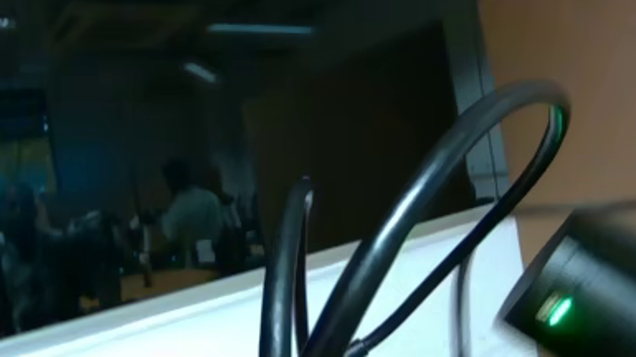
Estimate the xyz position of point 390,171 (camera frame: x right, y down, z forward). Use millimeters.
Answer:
(130, -12, 1010)

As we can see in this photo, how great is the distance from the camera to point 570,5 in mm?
946

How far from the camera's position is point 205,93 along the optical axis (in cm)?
87.4

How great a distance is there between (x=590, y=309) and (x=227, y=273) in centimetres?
61.8

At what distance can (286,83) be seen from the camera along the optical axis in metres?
0.946

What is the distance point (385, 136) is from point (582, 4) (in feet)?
1.230

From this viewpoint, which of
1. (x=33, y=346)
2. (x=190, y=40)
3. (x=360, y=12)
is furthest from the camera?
(x=360, y=12)

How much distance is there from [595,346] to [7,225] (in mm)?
665

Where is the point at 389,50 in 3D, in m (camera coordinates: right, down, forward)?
(0.135, -0.248, 1.088)

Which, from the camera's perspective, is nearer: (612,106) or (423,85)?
(612,106)

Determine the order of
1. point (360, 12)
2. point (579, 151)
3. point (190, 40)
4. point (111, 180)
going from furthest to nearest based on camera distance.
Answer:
1. point (360, 12)
2. point (579, 151)
3. point (190, 40)
4. point (111, 180)

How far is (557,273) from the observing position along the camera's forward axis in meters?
0.230

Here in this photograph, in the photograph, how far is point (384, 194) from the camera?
3.240 ft

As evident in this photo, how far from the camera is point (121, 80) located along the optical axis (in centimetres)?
80.9

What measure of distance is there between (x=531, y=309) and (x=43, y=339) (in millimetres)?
524

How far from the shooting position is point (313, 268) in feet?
2.563

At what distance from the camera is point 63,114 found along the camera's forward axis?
0.745 metres

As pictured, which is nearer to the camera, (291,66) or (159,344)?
(159,344)

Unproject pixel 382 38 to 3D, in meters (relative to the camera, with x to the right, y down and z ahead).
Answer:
(0.122, -0.271, 1.090)

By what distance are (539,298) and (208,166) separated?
66.1 cm

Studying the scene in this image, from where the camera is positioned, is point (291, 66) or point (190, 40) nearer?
point (190, 40)

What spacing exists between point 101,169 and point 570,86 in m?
0.770

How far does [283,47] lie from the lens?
964 mm
